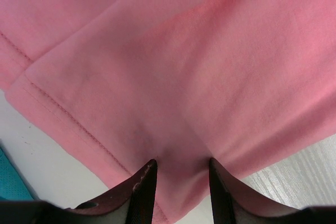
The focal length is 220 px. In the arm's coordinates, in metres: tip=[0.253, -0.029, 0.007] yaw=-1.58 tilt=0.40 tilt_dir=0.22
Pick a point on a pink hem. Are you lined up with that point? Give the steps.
Pink hem: at (76, 125)
Going straight down, the gripper lands at: (180, 162)
Gap right in the picture ≈ -0.065 m
Gap up in the picture ≈ 0.026 m
Picture right, in the arm's axes = (cos(yaw), sin(yaw)) = (cos(-1.58), sin(-1.58)) = (-0.009, -1.000)
Picture up, in the arm's axes = (-sin(yaw), cos(yaw)) = (1.000, -0.009)
Move = gap right · picture right + gap up · picture up = -0.065 · (-0.009, -1.000) + 0.026 · (1.000, -0.009) = (0.027, 0.065) m
Goal = tip + move = (0.253, -0.029) + (0.027, 0.065) = (0.280, 0.036) m
Distance to move = √(0.027² + 0.065²) = 0.070 m
Lined up (within 0.02 m)? 0.070 ≥ 0.02, so no
